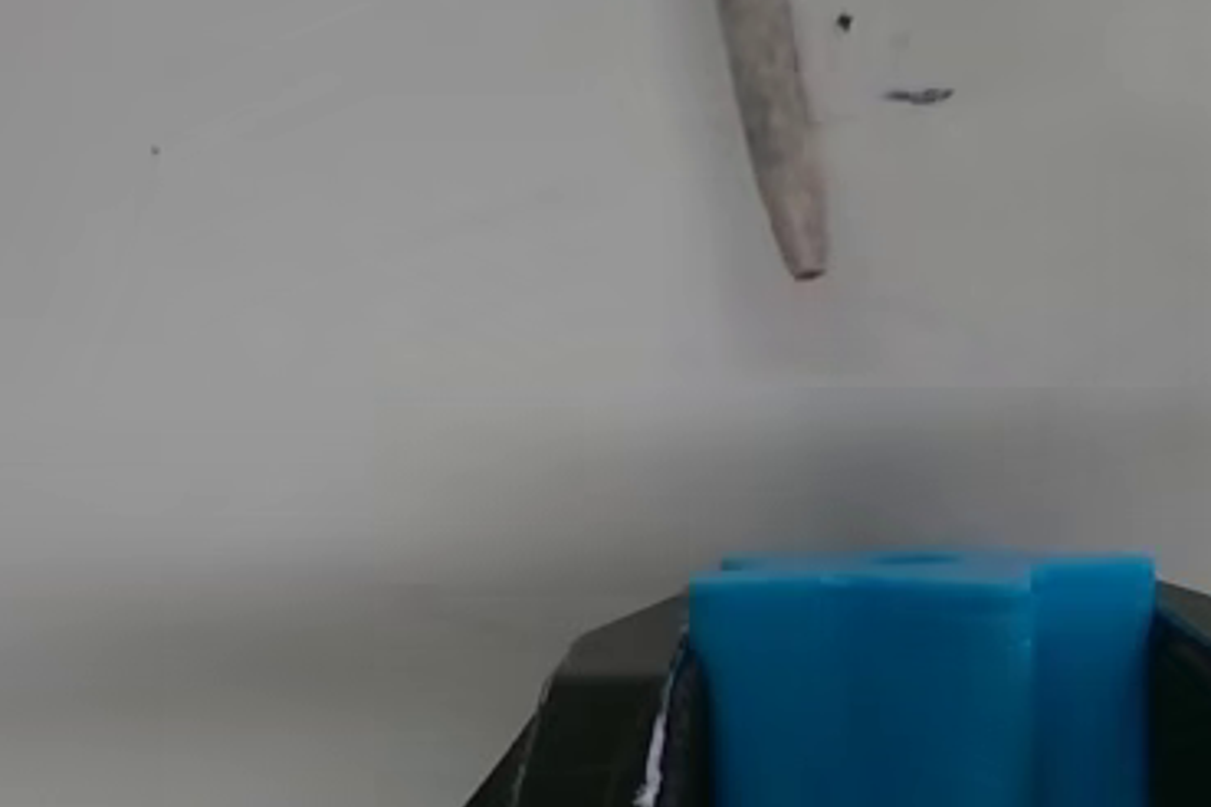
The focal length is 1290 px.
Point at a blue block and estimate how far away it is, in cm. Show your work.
Pixel: (930, 716)
Endpoints: (716, 795), (1143, 803)
Size in the image = sqrt((1143 - 716)^2 + (803 - 795)^2) = 427 px
True size: about 2.9 cm
Depth = focal length * true size / size in the image = 1290 * 2.9 / 427 = 8.8 cm
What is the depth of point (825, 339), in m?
0.111
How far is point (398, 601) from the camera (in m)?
0.107
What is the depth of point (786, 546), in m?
0.110
